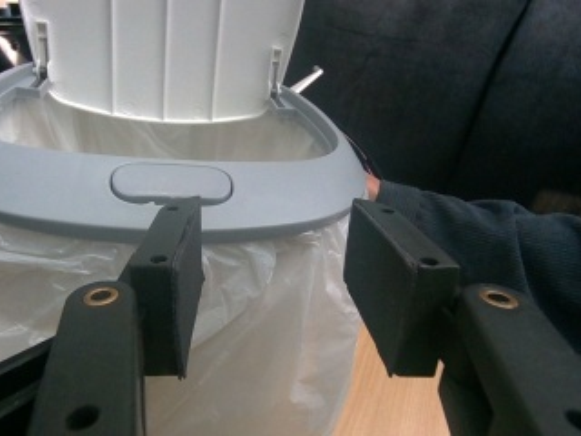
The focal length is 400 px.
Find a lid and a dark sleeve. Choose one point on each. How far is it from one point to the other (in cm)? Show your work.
Lid: pixel (173, 60), depth ≈ 25.3 cm
Dark sleeve: pixel (551, 257), depth ≈ 36.6 cm
Gap across the image ≈ 36.2 cm
Depth gap = 36.6 − 25.3 = 11.3 cm
Straight-line distance = √(gap across the image² + depth gap²) = √(36.2² + 11.3²) = 37.9 cm
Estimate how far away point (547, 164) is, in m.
1.131
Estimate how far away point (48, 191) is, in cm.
12.4
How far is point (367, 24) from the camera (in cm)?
122.2
